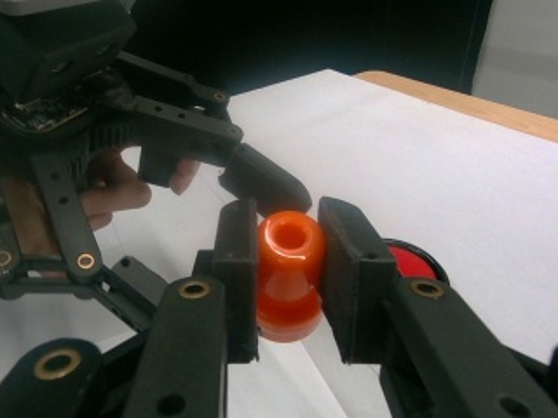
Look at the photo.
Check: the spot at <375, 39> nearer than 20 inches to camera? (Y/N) N.
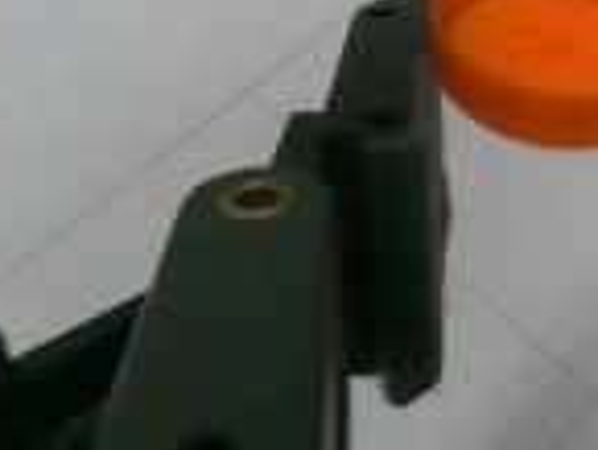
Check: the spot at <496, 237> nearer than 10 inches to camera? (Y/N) Y.
